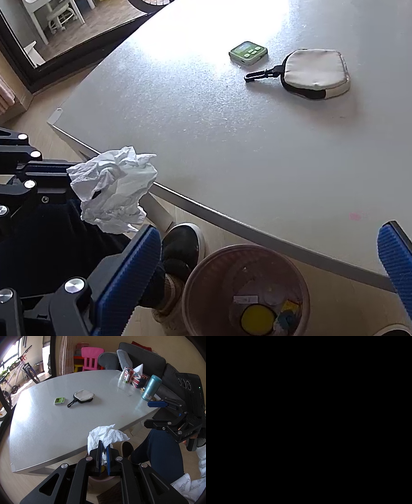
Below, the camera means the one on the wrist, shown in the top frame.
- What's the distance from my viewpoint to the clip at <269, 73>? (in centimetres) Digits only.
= 31.9
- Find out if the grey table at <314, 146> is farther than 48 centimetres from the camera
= No
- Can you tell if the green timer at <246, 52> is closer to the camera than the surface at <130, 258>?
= No
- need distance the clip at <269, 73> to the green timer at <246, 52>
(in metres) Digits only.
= 0.064
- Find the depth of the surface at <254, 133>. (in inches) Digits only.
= 11.4
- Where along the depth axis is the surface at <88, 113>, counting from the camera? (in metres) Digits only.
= 0.416
